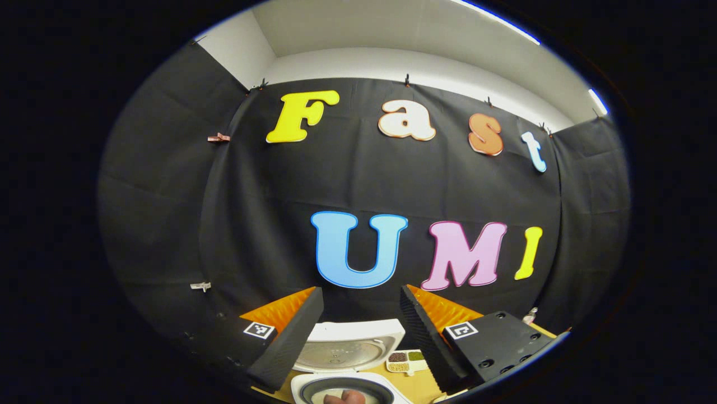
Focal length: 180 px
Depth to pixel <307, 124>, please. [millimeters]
670 mm or so.
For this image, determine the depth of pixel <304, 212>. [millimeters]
Close to 619 mm.
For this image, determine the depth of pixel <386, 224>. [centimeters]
Depth: 60.4 cm.
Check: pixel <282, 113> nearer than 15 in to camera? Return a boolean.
False
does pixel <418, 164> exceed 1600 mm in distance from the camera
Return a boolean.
False
